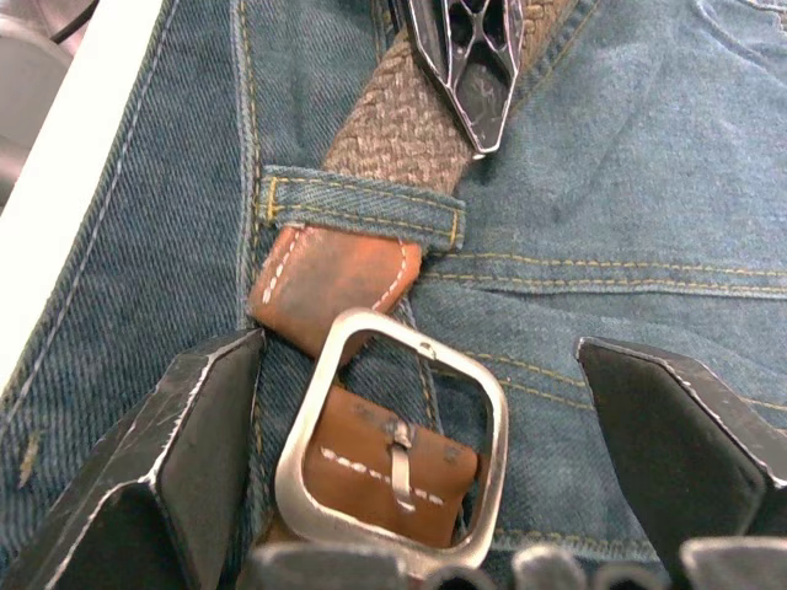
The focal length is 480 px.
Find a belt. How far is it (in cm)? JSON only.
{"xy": [364, 476], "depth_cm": 8.9}
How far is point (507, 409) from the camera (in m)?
0.106
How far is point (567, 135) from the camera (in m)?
0.148
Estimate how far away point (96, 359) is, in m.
0.091
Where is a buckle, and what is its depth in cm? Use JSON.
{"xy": [312, 521], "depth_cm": 8.4}
